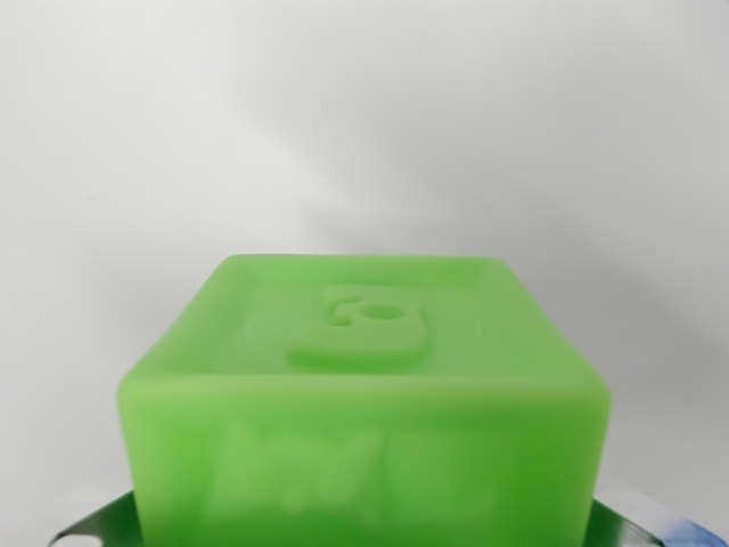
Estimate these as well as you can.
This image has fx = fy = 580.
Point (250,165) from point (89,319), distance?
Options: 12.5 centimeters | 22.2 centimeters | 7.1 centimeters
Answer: 7.1 centimeters
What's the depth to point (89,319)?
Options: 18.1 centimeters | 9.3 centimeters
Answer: 18.1 centimeters
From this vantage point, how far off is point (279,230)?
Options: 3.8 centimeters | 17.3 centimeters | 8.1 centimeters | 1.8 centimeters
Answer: 17.3 centimeters
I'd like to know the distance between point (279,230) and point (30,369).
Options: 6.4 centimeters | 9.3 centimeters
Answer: 9.3 centimeters
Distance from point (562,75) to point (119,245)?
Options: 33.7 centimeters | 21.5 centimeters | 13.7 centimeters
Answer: 13.7 centimeters
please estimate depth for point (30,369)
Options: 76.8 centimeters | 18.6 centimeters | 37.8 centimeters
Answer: 18.6 centimeters
